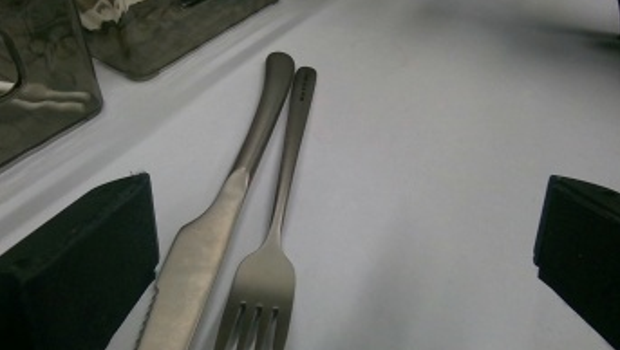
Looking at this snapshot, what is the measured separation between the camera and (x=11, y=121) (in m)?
0.16

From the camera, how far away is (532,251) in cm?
17.9

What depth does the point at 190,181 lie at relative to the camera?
0.593 ft

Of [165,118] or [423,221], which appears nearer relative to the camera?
[423,221]

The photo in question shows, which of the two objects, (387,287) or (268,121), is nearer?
(387,287)

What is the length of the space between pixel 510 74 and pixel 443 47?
0.170 ft

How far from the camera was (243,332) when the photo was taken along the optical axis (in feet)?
0.45

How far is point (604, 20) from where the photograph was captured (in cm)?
37.0

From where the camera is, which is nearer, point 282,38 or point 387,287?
point 387,287

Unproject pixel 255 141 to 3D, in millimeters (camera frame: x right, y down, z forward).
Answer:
(-27, -17, 197)

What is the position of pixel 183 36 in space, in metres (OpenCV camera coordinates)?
(-0.075, -0.083, 0.231)

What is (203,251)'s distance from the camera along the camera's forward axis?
0.16 meters

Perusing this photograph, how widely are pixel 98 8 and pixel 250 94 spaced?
88mm

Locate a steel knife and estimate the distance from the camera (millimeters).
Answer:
[199,251], 156 millimeters

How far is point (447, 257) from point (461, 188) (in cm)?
4.4

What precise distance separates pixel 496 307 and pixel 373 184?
7.4 centimetres

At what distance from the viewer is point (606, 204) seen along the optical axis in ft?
0.23

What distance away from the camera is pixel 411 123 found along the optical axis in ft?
0.75
